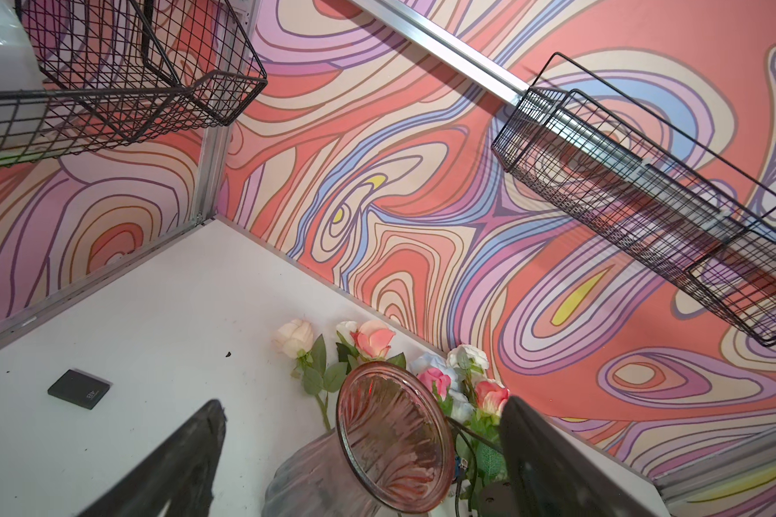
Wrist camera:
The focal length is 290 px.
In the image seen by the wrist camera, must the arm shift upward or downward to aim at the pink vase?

The answer is down.

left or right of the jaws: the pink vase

Should be right.

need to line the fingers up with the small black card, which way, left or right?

Hmm, left.

